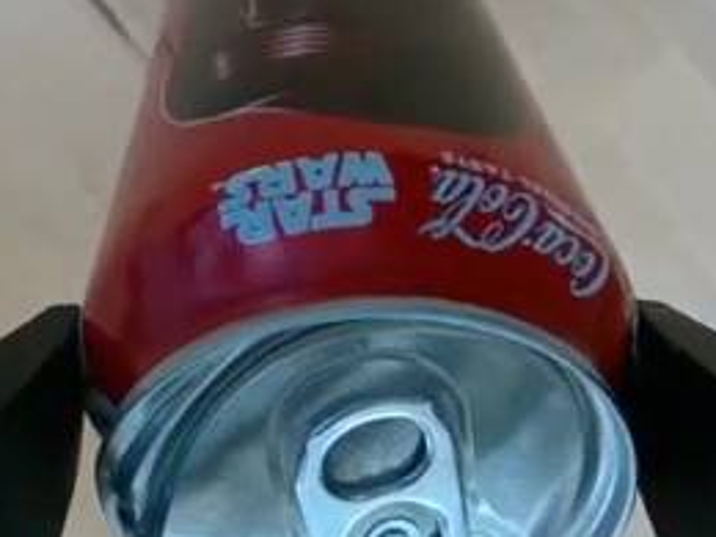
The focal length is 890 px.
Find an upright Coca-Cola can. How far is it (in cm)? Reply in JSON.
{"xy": [353, 235], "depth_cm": 8.4}
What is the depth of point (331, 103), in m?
0.097
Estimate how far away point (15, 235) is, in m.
0.237
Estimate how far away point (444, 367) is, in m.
0.086
